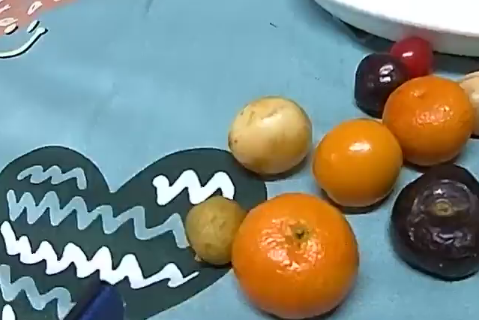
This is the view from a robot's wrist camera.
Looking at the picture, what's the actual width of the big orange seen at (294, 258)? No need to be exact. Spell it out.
four centimetres
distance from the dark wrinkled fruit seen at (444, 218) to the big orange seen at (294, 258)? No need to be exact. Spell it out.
six centimetres
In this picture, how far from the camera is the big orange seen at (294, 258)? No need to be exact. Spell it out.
fifteen centimetres
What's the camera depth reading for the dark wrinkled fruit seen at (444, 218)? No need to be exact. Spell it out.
eighteen centimetres
